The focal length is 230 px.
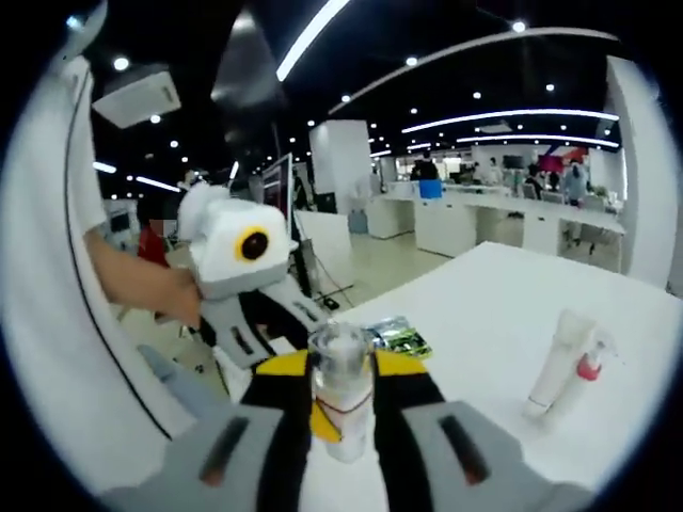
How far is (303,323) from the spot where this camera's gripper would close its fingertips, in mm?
56

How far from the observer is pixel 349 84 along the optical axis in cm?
294.8

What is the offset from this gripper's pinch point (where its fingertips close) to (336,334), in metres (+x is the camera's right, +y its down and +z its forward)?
(-0.014, -0.014, -0.018)

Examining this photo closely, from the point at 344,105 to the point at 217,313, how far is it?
4.661 metres

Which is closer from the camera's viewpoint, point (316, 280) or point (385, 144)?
point (316, 280)

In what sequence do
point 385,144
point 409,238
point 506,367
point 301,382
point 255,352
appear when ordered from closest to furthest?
point 301,382 < point 255,352 < point 506,367 < point 409,238 < point 385,144

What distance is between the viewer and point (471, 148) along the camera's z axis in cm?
501.8

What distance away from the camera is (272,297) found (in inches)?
6.69

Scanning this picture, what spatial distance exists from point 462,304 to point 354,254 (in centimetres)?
284.2

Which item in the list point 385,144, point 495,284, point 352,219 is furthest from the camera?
point 385,144

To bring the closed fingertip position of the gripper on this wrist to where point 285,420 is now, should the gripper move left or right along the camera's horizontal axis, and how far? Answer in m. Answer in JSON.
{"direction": "left", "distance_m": 0.030}

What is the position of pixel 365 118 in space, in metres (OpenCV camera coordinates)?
(0.542, -3.248, 4.657)

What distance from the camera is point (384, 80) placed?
264.2 centimetres

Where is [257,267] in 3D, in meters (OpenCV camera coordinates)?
(-0.061, 0.009, 0.151)

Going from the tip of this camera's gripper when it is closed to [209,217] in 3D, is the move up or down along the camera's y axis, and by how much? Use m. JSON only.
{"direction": "up", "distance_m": 0.079}

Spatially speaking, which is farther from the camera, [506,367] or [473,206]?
[473,206]

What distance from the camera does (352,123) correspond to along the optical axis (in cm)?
436.9

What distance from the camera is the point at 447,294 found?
1.909ft

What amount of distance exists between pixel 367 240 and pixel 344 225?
75.34 inches

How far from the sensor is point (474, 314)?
1.545ft

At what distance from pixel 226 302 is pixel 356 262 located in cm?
287.2

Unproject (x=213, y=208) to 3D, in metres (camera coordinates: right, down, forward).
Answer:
(-0.085, -0.030, 0.128)

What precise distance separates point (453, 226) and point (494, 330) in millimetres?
2483

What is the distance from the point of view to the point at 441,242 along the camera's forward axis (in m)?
2.807

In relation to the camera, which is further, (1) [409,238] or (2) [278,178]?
(1) [409,238]

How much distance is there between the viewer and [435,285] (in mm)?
643

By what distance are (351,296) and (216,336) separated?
2078 mm
